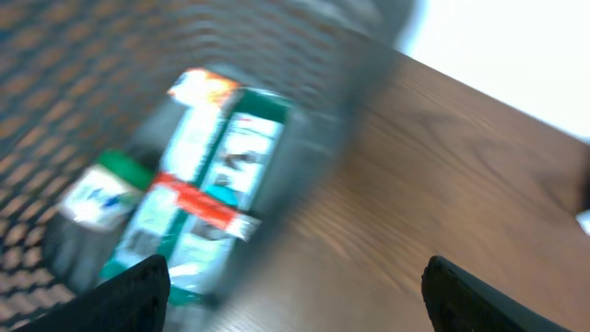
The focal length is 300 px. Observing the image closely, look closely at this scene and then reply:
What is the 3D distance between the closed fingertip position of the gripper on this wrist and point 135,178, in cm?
32.1

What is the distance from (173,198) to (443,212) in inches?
14.79

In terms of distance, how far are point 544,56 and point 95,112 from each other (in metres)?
0.578

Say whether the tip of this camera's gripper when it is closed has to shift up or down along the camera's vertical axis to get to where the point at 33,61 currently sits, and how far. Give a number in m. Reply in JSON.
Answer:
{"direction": "up", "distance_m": 0.129}

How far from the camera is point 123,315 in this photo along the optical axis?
7.3cm

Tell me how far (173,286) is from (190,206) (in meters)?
0.097

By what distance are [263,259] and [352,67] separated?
0.344 meters

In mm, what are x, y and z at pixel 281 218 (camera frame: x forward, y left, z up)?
(427, 22, -73)

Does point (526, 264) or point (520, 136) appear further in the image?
point (520, 136)

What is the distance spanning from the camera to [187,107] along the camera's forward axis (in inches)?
17.00

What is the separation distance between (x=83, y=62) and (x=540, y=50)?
0.554 m

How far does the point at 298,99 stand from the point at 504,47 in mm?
301

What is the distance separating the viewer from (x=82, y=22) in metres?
0.286

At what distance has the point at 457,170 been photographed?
45.4cm

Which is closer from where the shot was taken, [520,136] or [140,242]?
[140,242]

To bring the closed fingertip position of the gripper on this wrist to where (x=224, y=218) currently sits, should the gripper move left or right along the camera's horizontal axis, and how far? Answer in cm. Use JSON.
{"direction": "left", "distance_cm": 9.1}

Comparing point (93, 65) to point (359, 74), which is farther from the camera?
point (359, 74)

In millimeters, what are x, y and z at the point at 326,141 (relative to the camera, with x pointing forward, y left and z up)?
(466, -46, 39)

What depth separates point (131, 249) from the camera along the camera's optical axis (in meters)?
0.366

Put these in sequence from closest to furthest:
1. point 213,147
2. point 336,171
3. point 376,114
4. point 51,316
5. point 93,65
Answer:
point 51,316
point 93,65
point 213,147
point 336,171
point 376,114

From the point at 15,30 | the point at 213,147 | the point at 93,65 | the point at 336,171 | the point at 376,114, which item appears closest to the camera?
the point at 15,30

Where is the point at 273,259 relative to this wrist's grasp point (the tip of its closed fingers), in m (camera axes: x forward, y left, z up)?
(0.314, 0.032, -0.093)

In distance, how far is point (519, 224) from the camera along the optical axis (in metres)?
0.428

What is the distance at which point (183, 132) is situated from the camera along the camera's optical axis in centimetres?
41.7

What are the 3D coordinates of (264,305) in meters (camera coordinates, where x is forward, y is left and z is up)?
(0.390, 0.044, -0.182)

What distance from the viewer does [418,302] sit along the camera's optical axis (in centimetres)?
39.4

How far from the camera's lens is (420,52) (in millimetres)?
501
